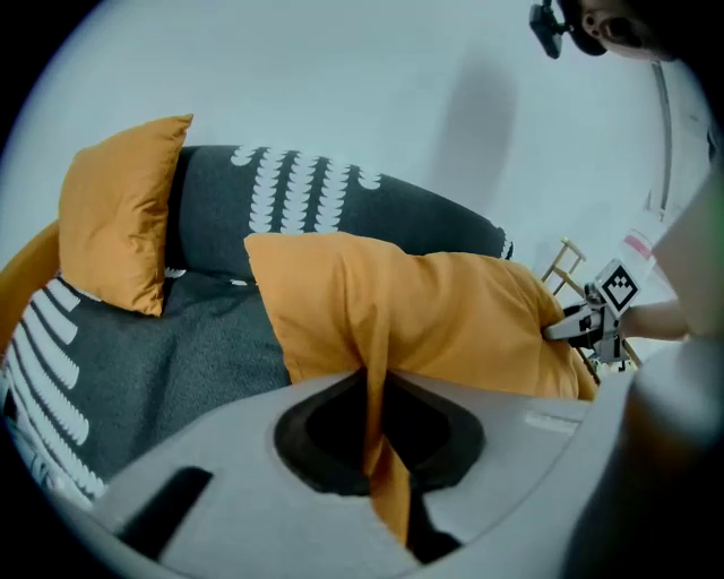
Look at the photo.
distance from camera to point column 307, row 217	31 centimeters
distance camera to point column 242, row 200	27 centimeters
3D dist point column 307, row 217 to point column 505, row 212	57 centimeters
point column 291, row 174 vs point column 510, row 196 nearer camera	point column 291, row 174
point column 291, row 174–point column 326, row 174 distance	7 centimeters
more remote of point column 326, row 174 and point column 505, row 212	point column 505, row 212
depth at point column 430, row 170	34 centimeters
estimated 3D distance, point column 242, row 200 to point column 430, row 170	42 centimeters
